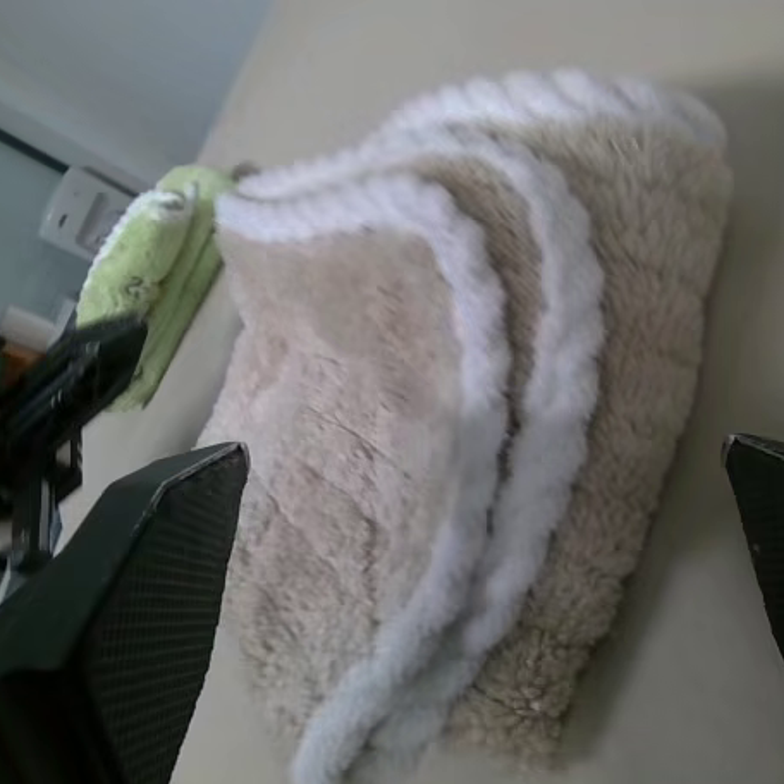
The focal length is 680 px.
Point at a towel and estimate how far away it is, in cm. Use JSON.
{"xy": [468, 447], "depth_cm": 10.5}
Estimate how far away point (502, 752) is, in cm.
10.7
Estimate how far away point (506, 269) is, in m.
0.104
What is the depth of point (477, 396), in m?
0.105
